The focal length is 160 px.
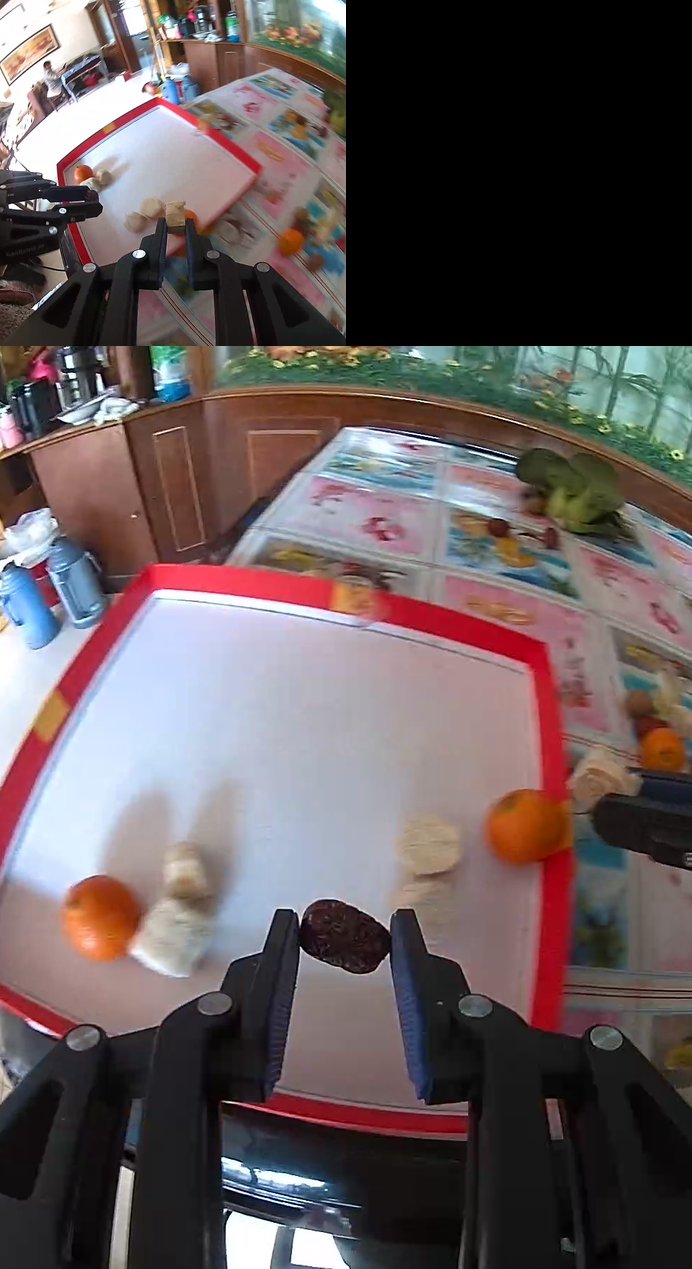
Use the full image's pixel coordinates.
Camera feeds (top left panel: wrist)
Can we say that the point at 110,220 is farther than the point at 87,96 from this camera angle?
No

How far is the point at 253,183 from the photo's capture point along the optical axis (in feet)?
0.696

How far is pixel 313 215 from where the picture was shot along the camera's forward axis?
160mm

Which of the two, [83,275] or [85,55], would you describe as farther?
[85,55]

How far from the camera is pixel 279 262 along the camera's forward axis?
0.141 metres

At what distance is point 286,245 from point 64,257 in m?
0.285

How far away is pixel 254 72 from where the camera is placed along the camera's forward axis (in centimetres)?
105.7

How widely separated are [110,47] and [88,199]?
170.33 inches

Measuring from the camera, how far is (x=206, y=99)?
34.2 centimetres

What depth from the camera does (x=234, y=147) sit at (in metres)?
0.224

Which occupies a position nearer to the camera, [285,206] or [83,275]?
[83,275]

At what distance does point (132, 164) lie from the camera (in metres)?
0.262

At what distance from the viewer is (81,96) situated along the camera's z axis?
292.0 centimetres

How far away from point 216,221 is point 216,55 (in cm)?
142.2

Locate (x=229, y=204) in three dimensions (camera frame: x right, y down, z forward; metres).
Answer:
(0.068, 0.037, 0.185)

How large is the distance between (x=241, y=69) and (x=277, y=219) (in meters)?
1.430

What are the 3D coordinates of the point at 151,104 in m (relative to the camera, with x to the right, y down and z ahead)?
(-0.045, -0.147, 0.328)

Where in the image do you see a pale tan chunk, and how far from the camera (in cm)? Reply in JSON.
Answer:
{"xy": [175, 217], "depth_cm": 12.1}
